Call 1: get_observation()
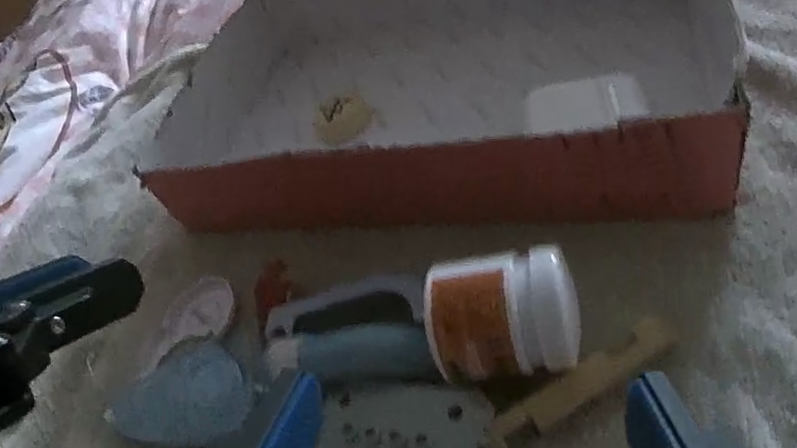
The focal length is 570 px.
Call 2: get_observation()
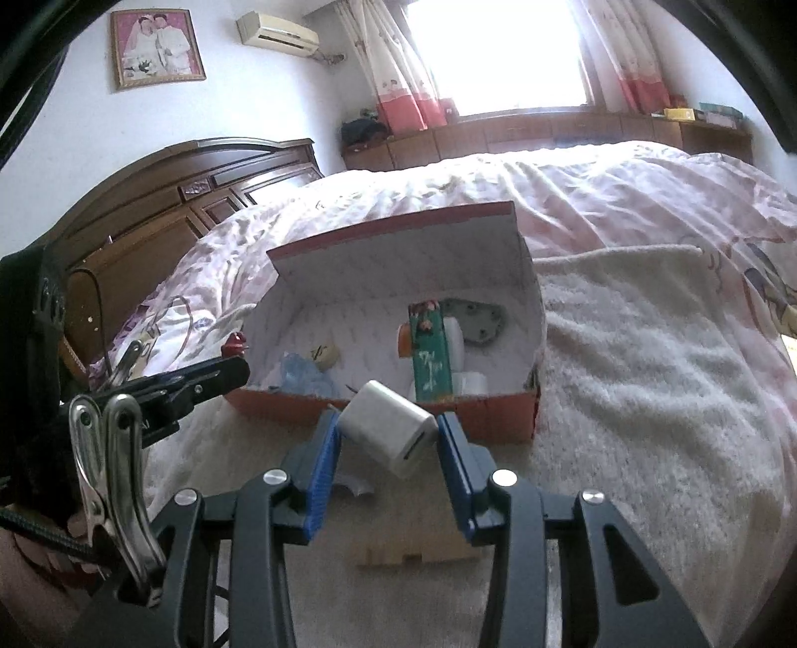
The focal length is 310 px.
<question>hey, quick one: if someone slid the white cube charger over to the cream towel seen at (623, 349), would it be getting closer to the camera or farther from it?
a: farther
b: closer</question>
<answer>a: farther</answer>
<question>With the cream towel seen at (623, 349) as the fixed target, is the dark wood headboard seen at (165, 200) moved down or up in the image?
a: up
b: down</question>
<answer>b: down</answer>
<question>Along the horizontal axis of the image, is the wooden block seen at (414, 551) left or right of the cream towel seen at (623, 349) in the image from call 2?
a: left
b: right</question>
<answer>a: left</answer>
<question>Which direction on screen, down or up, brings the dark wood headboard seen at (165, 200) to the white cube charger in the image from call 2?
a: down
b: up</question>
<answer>a: down</answer>
